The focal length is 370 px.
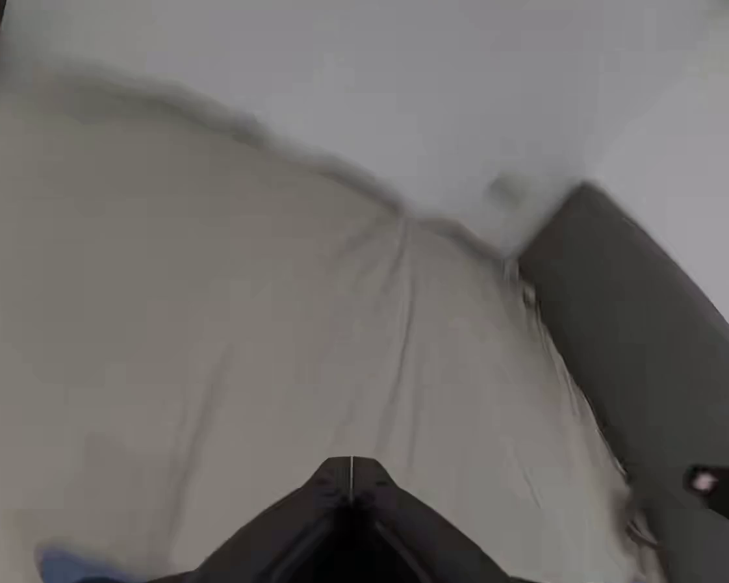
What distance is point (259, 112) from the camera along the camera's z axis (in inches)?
41.93

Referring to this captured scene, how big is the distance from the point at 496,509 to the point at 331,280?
563 mm

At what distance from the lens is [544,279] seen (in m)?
1.389

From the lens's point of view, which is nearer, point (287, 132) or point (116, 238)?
point (116, 238)

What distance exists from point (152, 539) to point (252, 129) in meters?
1.140

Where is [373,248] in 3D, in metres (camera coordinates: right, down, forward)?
(0.026, -0.117, 1.000)

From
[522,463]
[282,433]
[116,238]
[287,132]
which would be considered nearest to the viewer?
[282,433]

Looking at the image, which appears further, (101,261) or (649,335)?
(649,335)

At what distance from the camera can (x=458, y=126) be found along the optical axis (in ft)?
3.823

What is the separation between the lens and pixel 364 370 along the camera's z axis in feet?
2.127

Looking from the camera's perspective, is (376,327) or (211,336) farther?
(376,327)

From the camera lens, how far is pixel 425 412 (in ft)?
2.134

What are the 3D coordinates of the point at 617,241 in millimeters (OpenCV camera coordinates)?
(899, -183, 1115)

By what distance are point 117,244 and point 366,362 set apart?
0.493 meters

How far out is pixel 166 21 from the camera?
81.2 centimetres

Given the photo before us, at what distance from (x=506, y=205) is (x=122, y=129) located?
4.421 ft

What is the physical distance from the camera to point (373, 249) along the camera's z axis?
1.000 metres

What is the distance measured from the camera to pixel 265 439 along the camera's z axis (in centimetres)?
45.6

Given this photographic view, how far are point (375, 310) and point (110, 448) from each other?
1.887ft

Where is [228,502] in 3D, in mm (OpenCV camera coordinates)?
(-159, 247, 369)

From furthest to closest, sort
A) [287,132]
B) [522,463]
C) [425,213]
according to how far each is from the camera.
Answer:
[425,213]
[287,132]
[522,463]

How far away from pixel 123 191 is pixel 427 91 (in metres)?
0.933

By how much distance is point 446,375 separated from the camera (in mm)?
760
